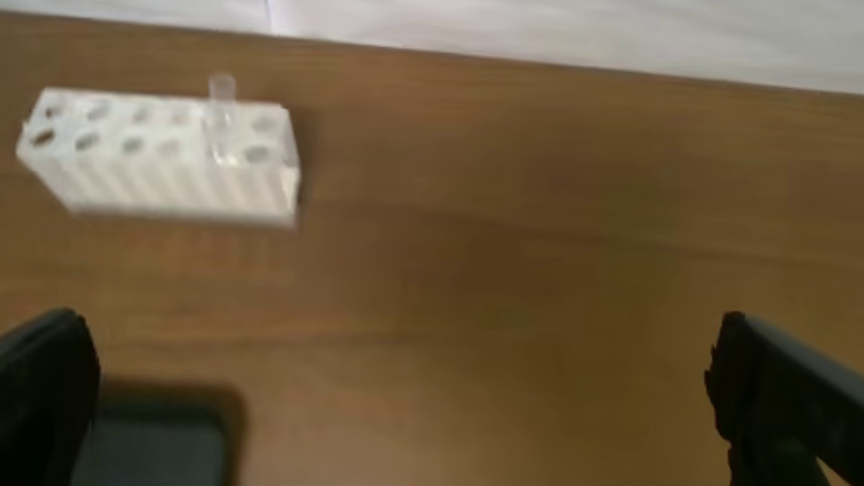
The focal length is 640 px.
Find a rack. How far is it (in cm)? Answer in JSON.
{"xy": [160, 152], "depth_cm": 43.4}
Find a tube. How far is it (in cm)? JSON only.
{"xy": [222, 111], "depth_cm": 44.3}
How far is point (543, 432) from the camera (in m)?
0.43
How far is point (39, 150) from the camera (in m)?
0.44
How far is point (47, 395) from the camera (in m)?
0.09
